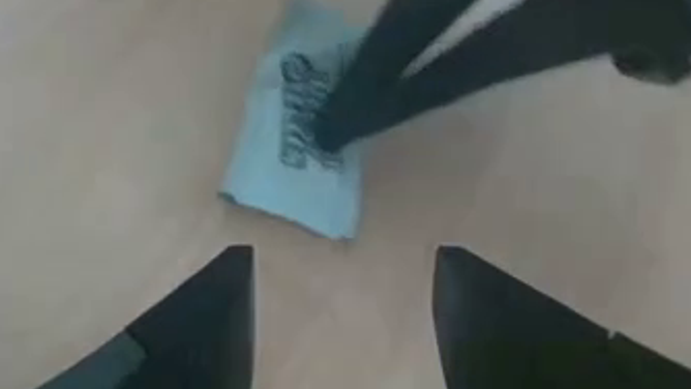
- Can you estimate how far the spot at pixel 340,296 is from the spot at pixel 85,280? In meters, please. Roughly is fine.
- Somewhere around 0.06 meters.
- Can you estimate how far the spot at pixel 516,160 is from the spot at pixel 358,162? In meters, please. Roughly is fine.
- Somewhere around 0.05 meters.
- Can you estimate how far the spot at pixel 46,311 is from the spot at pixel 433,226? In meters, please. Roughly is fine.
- Somewhere around 0.10 meters.
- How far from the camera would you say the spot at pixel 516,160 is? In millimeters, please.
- About 205 millimeters.
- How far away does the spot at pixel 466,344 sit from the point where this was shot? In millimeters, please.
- About 95 millimeters.
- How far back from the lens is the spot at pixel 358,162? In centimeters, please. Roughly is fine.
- Estimated at 18 centimeters.
